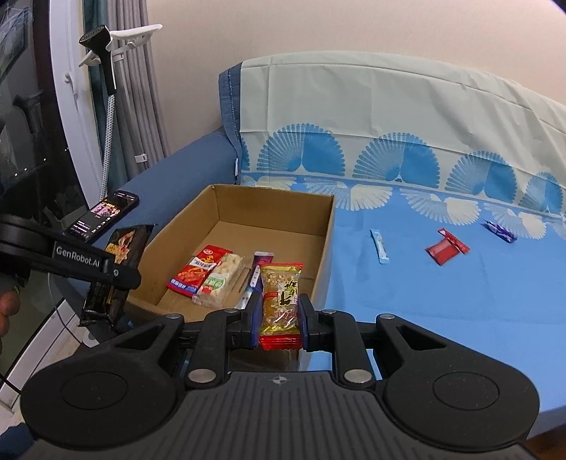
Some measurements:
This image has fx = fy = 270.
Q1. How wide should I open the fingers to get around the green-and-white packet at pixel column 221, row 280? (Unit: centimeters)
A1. about 4.9 cm

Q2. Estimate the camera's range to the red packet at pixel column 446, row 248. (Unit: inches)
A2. about 21.6 in

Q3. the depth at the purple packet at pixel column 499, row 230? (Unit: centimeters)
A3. about 56.5 cm

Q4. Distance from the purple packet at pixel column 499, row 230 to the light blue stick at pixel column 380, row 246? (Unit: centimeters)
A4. about 39.4 cm

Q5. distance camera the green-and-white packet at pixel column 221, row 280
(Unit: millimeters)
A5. about 450 mm

